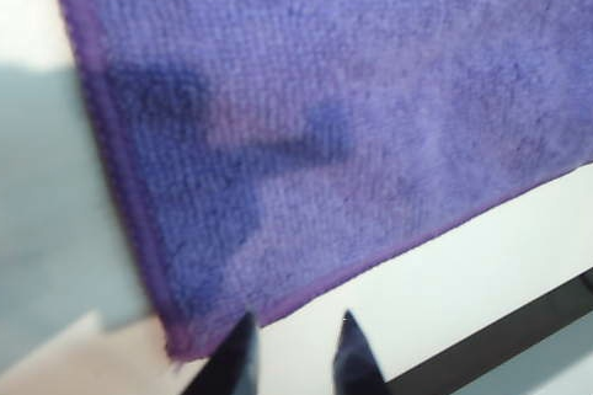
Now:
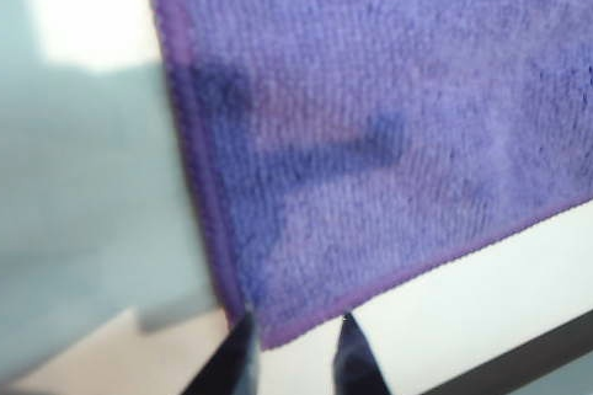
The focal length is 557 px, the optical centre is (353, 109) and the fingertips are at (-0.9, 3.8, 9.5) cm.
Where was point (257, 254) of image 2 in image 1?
[190, 262]
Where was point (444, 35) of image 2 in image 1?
[367, 36]
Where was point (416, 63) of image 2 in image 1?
[340, 64]
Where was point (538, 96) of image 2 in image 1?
[467, 93]
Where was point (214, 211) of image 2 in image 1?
[141, 220]
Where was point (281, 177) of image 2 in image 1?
[210, 183]
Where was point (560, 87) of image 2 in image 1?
[488, 84]
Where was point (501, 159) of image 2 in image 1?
[434, 155]
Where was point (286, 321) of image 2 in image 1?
[223, 328]
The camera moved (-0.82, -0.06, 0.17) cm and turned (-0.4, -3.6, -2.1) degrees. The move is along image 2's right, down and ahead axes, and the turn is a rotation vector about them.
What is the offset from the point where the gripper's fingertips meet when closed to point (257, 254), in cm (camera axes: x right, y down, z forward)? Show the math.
Match in image 1: (190, 262)
Lens distortion: small
With the camera's turn undone = (190, 262) rotated by (0.4, 3.6, 2.1) degrees = (222, 250)
Disparity in x = 222 - 257 = -35 px
Pixels from centre = 222 - 353 = -131 px
Depth = (focal length * move right - pixels from centre * move ahead) / disparity = (557 * (-0.82) - (-131) * 0.17) / (-35) = (-456.74 - (-22.27)) / (-35) = -434.47 / (-35) = 12.4 cm
Right of the camera = (x - centre x) * depth / focal length = (257 - 353) * 12.4 / 557 = -2.1 cm
Down from the camera = (y - centre y) * depth / focal length = (254 - 109) * 12.4 / 557 = 3.2 cm
From the fingertips = (right, down, depth) - fingertips = (-2.1, 3.2, 12.4) - (-0.9, 3.8, 9.5) = (-1.2, -0.6, 2.9) cm
Between the fingers? no
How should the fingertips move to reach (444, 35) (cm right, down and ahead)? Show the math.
Match in image 1: (367, 36)
Lens distortion: small
With the camera's turn undone = (367, 36) rotated by (0.4, 3.6, 2.1) degrees = (405, 33)
Disparity in x = 405 - 444 = -39 px
Pixels from centre = 405 - 353 = 52 px
Depth = (focal length * move right - pixels from centre * move ahead) / disparity = (557 * (-0.82) - 52 * 0.17) / (-39) = (-456.74 - 8.84) / (-39) = -465.58 / (-39) = 11.9 cm
Right of the camera = (x - centre x) * depth / focal length = (444 - 353) * 11.9 / 557 = 1.9 cm
Down from the camera = (y - centre y) * depth / focal length = (35 - 109) * 11.9 / 557 = -1.6 cm
From the fingertips = (right, down, depth) - fingertips = (1.9, -1.6, 11.9) - (-0.9, 3.8, 9.5) = (2.8, -5.4, 2.4) cm
Between the fingers? no
